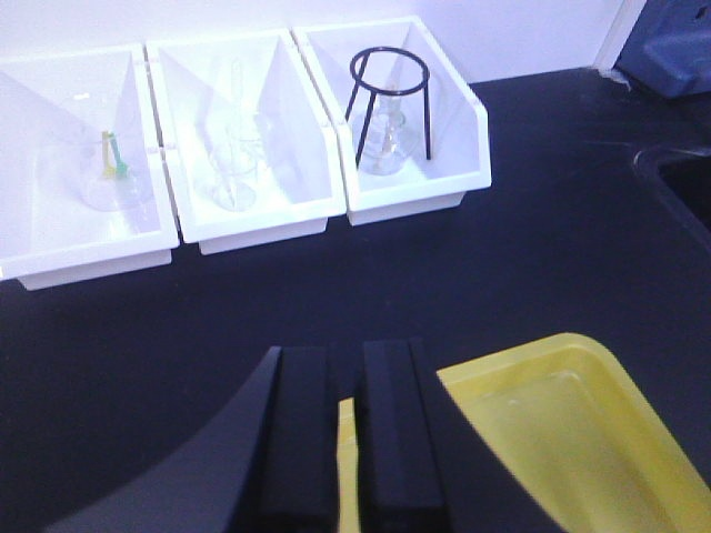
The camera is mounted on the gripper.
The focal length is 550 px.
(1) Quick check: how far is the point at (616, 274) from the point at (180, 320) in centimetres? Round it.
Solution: Around 44cm
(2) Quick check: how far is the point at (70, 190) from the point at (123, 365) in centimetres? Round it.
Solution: Around 22cm
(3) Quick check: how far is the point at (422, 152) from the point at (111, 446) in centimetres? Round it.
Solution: Around 44cm
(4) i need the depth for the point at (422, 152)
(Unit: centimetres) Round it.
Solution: Around 65cm
